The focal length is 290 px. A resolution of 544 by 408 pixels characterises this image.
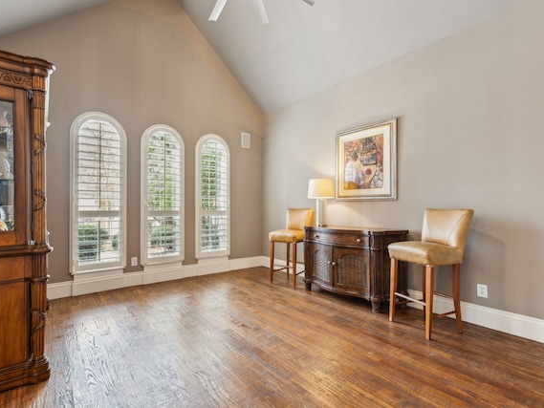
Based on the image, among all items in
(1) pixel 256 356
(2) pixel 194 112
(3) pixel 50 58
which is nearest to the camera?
(1) pixel 256 356

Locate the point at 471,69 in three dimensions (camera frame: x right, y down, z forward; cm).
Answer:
(190, -129, 282)

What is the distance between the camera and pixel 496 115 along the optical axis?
2671 millimetres

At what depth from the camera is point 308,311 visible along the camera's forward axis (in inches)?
120

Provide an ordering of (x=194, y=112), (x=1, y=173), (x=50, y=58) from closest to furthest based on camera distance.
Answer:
(x=1, y=173), (x=50, y=58), (x=194, y=112)

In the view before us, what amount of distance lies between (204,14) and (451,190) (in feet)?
13.6

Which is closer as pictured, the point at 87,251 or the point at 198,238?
the point at 87,251

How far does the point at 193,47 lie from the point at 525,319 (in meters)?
5.28

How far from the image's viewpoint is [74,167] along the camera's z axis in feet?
11.3

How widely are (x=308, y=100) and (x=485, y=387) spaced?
13.0 feet

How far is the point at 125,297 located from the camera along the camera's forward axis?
3.42 metres

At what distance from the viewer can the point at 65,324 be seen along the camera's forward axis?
2597 millimetres

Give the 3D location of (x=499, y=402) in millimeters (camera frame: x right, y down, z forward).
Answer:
(1246, 1092, 1630)

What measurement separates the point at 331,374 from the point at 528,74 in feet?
9.47

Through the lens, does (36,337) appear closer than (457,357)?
Yes

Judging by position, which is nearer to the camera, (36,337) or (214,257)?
(36,337)

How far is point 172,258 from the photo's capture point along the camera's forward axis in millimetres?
4256

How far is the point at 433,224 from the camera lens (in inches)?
112

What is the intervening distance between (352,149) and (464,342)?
2.41m

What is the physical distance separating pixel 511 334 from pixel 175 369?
2776 mm

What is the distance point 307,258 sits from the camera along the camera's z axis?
3.84m

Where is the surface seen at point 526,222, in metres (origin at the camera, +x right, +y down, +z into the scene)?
(2.13, 0.15, 2.51)

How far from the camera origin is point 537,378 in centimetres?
188
